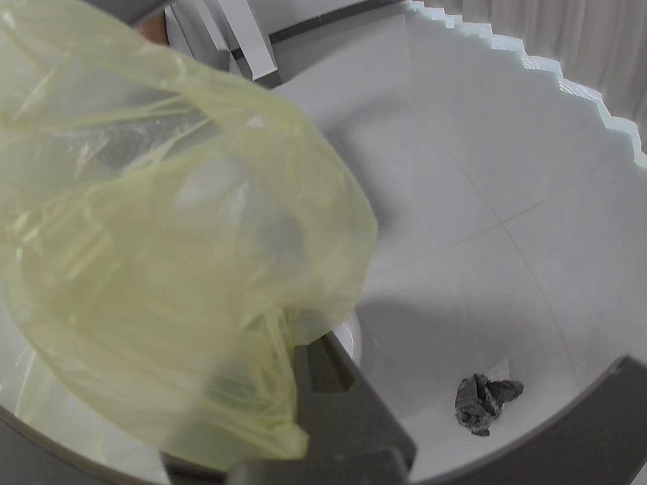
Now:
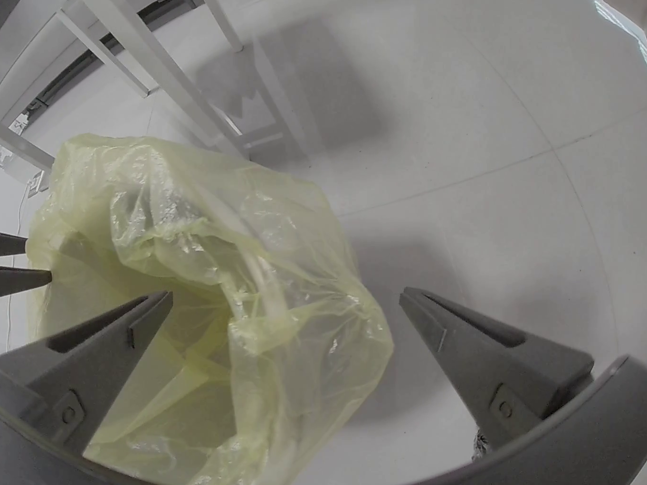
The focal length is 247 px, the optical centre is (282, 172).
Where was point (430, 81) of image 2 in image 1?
[416, 184]
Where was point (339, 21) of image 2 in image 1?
[352, 134]
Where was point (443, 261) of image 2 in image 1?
[425, 301]
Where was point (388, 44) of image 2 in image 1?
[387, 155]
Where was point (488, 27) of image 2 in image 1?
[459, 133]
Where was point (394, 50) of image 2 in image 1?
[391, 160]
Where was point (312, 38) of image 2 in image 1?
[333, 149]
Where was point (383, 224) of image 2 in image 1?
[387, 282]
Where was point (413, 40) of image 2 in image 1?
[404, 151]
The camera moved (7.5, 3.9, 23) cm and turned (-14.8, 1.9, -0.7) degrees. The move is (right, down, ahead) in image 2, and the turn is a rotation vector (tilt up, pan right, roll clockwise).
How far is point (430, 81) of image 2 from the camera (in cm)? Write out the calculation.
Match in image 1: (416, 184)
Lens distortion: too large to triangulate
Depth by eye ≈ 39.3 cm
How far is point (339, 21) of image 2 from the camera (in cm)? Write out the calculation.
Match in image 1: (352, 134)
Lens distortion: too large to triangulate
Depth by eye ≈ 55.5 cm
